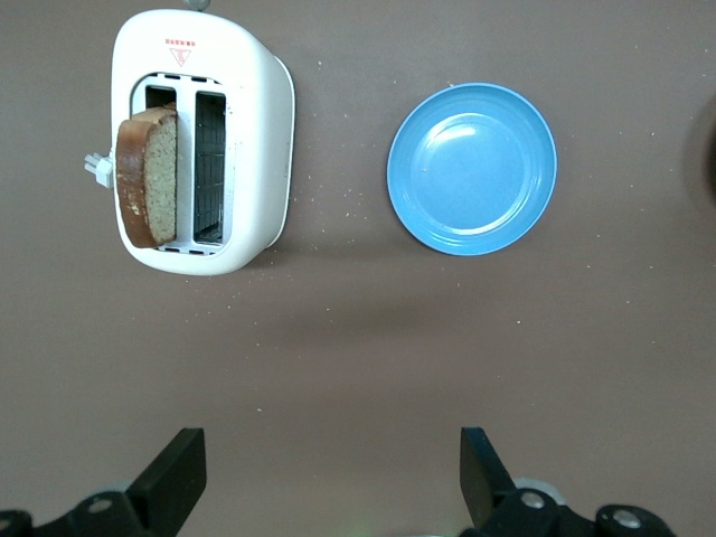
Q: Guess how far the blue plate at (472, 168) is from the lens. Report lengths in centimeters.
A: Roughly 52.3 centimeters.
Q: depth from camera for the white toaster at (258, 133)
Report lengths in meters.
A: The depth is 0.368 meters.
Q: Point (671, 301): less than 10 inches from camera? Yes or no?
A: No
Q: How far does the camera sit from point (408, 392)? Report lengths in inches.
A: I'd estimate 24.0 inches.
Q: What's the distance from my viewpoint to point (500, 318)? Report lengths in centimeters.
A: Somewhere near 58.0 centimeters.
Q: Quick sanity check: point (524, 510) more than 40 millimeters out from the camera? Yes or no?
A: Yes
